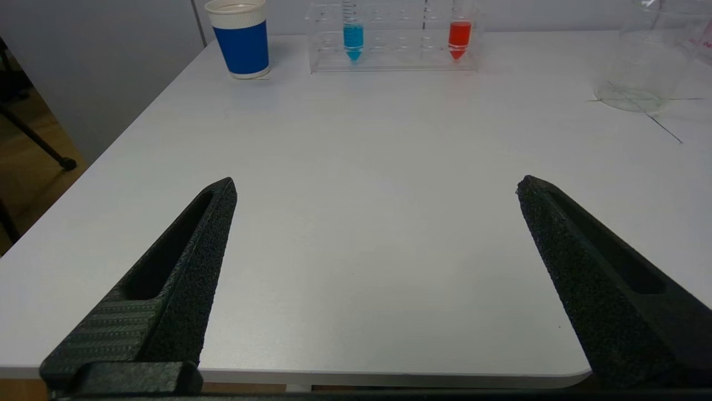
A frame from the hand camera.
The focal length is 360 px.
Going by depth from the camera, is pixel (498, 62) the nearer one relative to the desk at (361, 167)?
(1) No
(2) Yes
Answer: 1
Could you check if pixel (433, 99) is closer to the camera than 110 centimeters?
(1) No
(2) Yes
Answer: 2
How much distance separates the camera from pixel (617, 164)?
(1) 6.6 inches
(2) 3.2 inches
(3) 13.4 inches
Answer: 3
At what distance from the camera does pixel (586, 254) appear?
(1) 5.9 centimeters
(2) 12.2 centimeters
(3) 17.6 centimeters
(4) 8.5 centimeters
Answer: 4
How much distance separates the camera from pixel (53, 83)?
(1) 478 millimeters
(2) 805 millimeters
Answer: 2
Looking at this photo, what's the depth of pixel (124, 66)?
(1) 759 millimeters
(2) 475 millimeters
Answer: 1
